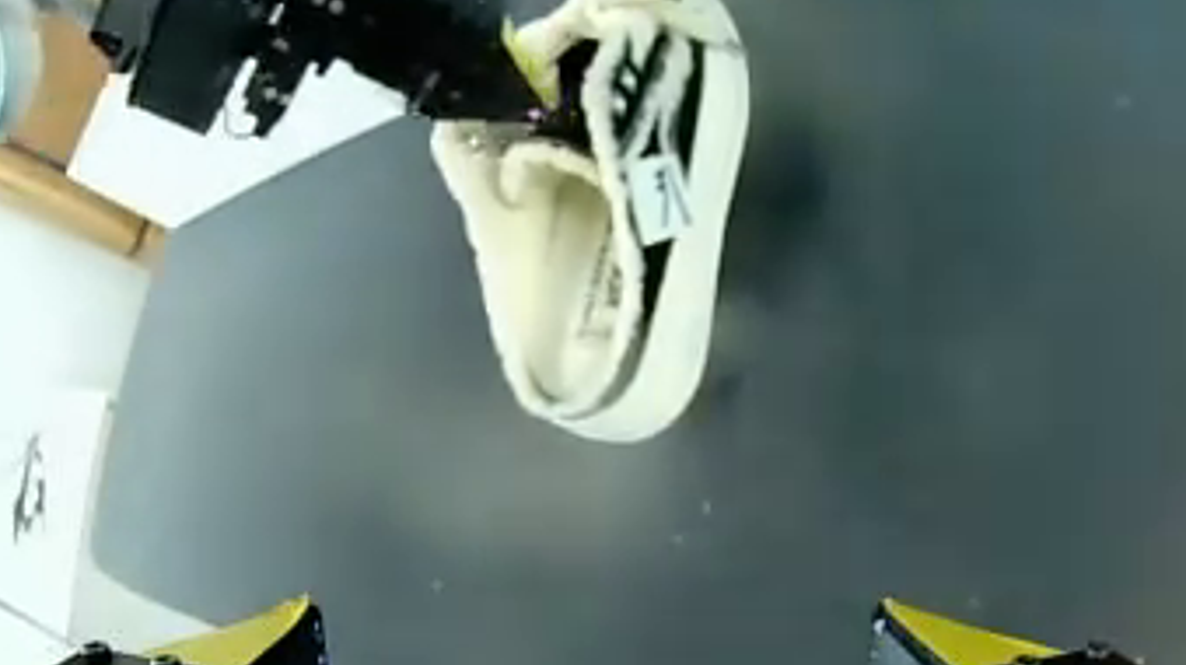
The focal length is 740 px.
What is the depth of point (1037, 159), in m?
0.26
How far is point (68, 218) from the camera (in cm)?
115.6
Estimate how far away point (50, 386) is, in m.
1.19
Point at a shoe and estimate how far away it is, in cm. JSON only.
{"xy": [593, 236], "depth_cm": 33.9}
